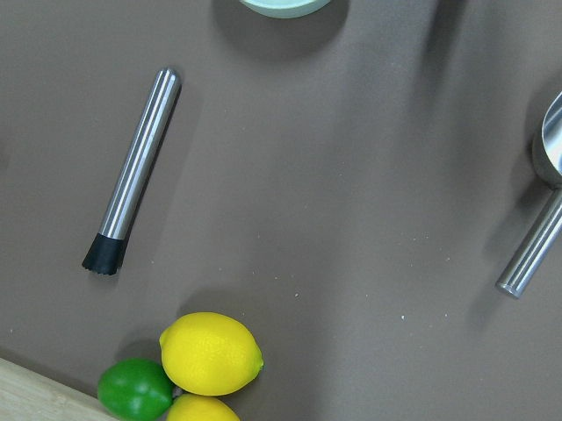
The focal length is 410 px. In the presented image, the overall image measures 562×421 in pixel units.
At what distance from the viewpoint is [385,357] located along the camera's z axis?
1.200 ft

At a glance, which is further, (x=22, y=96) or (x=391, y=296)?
(x=22, y=96)

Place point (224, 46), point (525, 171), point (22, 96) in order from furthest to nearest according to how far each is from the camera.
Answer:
point (22, 96) > point (224, 46) > point (525, 171)

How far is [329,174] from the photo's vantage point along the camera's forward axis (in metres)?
0.38

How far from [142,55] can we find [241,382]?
1.082ft

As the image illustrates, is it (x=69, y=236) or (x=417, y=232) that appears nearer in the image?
(x=417, y=232)

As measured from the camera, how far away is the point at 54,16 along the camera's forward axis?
43.1cm

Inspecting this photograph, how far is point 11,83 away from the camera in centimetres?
43.5

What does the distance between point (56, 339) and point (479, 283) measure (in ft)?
1.35

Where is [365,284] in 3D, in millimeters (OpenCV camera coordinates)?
(77, 69, 371)

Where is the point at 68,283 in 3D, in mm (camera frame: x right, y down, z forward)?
(-218, 76, 414)

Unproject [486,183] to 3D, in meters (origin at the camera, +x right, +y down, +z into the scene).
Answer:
(0.181, -0.023, 0.360)

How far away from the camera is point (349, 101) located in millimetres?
382

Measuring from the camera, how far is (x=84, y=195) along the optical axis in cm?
41.6

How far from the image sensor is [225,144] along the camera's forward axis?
0.40m

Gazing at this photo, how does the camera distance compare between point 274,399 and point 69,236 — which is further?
point 69,236

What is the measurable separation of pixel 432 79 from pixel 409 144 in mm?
63

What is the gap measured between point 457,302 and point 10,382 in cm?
43.6

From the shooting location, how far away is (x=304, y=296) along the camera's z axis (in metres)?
0.38

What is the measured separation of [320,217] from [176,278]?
6.01 inches

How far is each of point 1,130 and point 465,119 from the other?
0.47m

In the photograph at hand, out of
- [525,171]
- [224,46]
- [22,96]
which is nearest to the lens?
[525,171]

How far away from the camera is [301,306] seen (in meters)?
0.38
